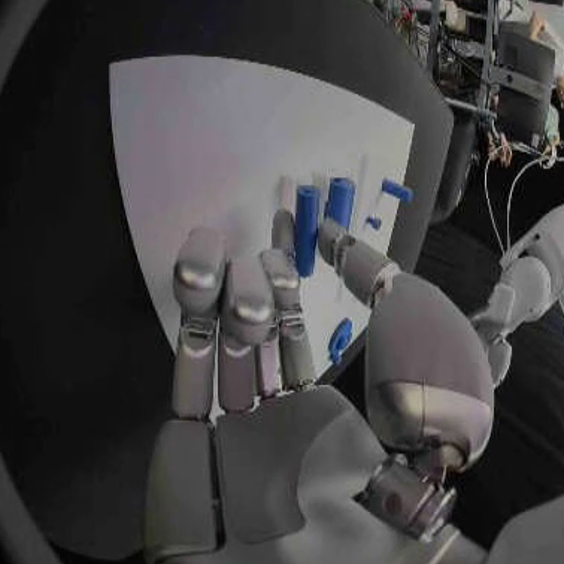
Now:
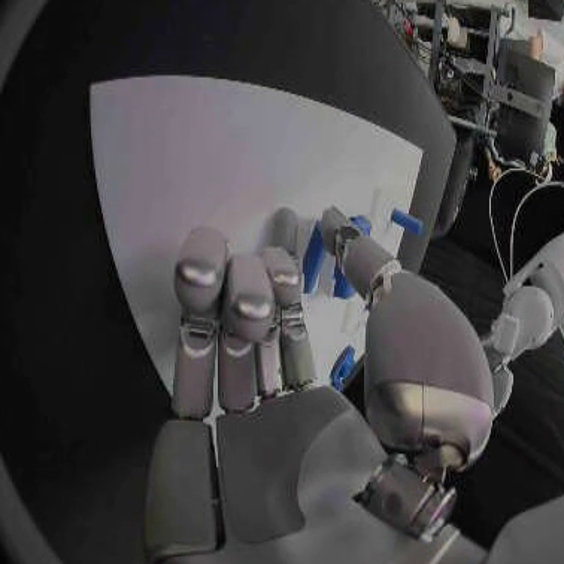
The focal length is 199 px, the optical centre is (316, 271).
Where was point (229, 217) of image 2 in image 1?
[230, 173]
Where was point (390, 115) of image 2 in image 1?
[380, 90]
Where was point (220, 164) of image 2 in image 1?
[223, 127]
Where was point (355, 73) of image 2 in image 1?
[344, 51]
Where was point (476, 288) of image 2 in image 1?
[478, 272]
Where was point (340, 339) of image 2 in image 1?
[338, 309]
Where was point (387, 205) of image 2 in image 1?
[377, 174]
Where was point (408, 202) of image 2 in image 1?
[401, 173]
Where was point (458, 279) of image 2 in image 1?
[460, 263]
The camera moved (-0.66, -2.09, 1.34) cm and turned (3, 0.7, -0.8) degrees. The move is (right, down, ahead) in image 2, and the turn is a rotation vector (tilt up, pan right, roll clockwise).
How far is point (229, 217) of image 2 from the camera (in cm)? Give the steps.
Same point in image 1: (230, 173)
Lens distortion: too large to triangulate
Depth ≈ 10.3 cm
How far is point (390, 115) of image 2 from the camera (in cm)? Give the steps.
Same point in image 1: (380, 90)
Lens distortion: too large to triangulate
Depth ≈ 18.6 cm
